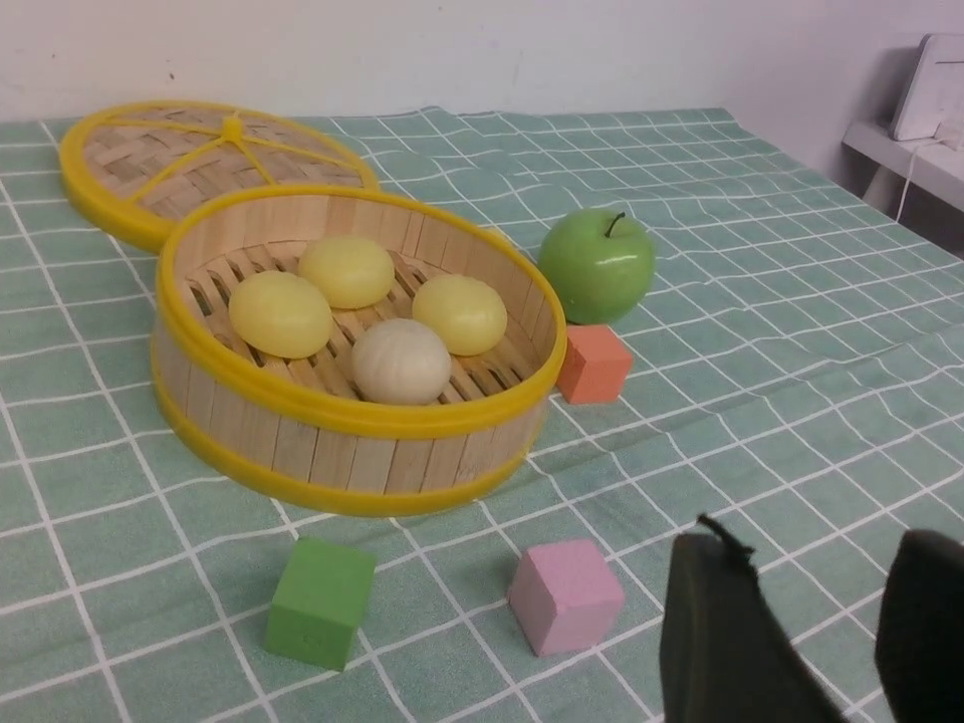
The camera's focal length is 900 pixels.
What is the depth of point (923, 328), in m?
0.786
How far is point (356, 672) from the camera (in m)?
0.366
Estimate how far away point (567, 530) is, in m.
0.458
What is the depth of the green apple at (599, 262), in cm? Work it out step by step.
Real span ≈ 8.0 cm
Endpoints: (572, 212), (627, 313)
Span in the image = √((627 - 572)² + (313 - 212)²) = 115 px
Distance from the camera = focal length × real span / span in the image = 900 × 8.0 / 115 = 62.6 cm
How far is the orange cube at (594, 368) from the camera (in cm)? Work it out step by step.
Real span ≈ 4.7 cm
Endpoints: (594, 325), (594, 402)
Span in the image = 402 - 325 = 77 px
Distance from the camera = focal length × real span / span in the image = 900 × 4.7 / 77 = 54.9 cm
